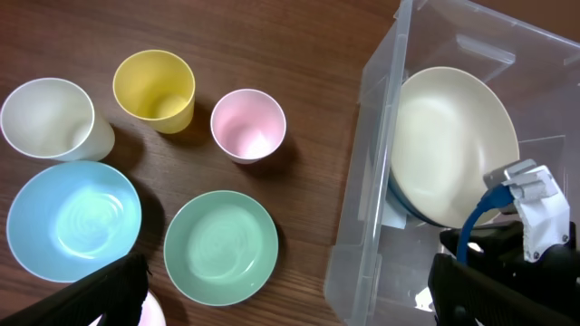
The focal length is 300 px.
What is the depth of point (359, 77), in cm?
43.6
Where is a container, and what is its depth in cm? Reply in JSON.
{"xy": [449, 33], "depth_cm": 36.3}
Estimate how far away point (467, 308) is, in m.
0.077
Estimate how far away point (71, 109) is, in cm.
31.5
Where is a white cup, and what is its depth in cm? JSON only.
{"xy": [55, 128], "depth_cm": 31.7}
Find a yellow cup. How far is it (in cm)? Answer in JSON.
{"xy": [154, 81], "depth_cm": 33.7}
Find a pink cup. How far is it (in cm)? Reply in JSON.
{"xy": [248, 119], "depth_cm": 36.8}
